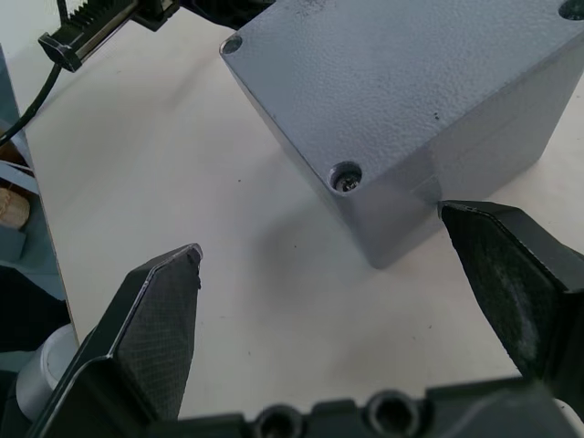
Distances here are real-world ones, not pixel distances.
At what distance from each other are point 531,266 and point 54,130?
0.26m

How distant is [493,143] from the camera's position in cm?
9.3

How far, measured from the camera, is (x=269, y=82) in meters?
0.10

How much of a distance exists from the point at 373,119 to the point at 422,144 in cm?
1.3

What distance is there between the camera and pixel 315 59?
0.10 meters

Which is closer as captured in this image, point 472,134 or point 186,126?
point 472,134

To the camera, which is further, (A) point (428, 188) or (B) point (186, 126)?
(B) point (186, 126)

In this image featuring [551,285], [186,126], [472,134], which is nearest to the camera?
[551,285]

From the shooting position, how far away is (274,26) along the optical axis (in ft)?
0.35

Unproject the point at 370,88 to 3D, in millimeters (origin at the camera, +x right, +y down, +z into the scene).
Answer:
(19, -31, 85)

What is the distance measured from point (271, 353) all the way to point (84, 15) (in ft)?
0.46

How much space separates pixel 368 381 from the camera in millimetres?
110

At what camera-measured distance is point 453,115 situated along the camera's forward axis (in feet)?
0.25

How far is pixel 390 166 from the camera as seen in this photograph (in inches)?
2.92

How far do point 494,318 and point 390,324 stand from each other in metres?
0.04

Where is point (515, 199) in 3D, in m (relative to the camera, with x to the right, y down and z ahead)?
(0.077, -0.006, 0.122)

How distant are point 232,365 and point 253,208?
63 millimetres

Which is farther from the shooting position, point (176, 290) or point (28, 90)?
point (28, 90)

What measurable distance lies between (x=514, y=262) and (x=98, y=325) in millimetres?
79

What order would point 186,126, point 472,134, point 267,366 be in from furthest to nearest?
point 186,126 → point 267,366 → point 472,134

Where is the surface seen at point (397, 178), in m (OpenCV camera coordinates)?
(0.023, -0.009, 0.080)

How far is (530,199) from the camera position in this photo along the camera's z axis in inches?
4.80

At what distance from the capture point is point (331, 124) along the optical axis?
84 mm
